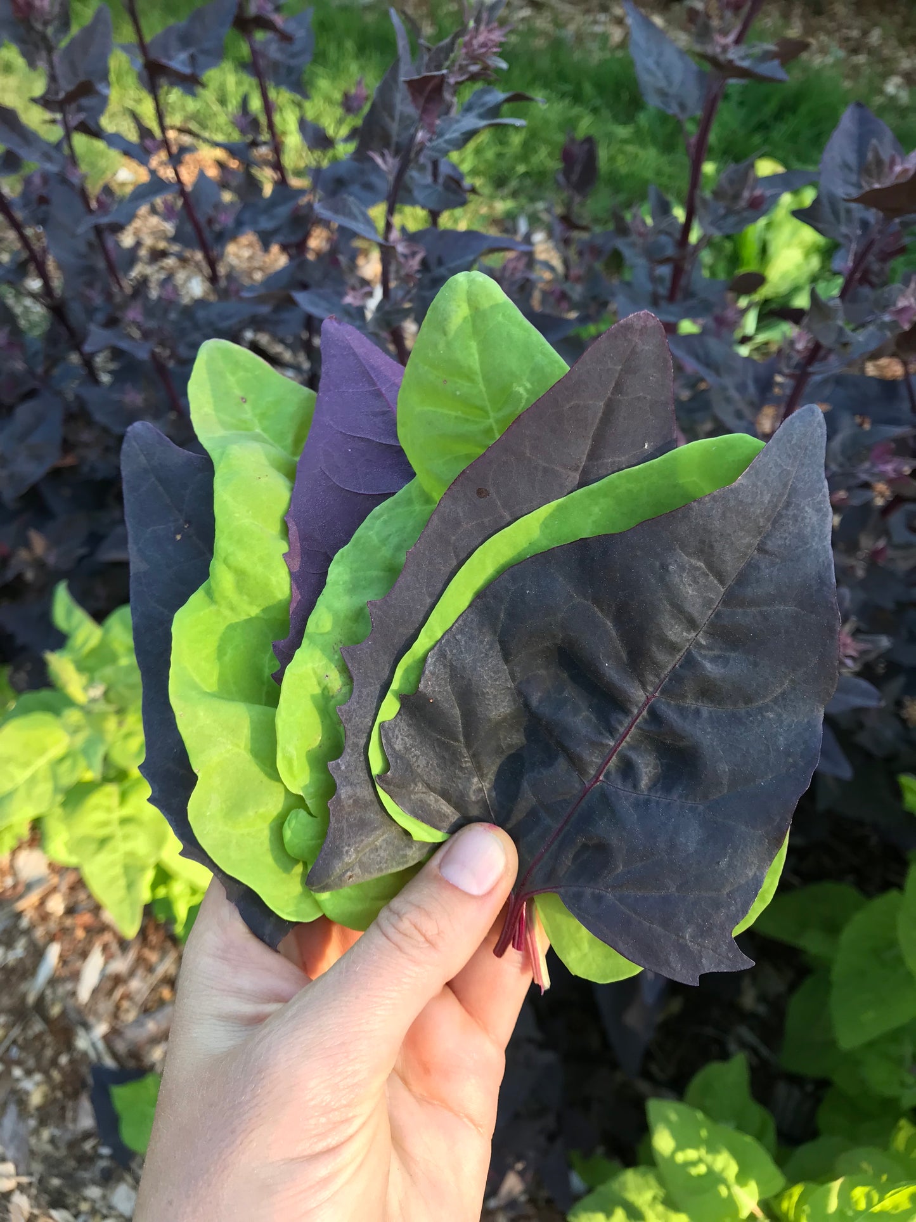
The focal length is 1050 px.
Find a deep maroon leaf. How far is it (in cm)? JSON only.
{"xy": [475, 510], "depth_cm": 23.0}
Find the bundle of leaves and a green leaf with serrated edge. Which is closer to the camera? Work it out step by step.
Bundle of leaves: at (483, 635), depth ≈ 23.2 cm
Green leaf with serrated edge: at (242, 623), depth ≈ 25.7 cm
Comparison: 23.2 < 25.7
Closer: bundle of leaves
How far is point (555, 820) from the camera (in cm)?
24.9
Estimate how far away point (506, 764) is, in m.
0.251
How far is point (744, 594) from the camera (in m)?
0.217
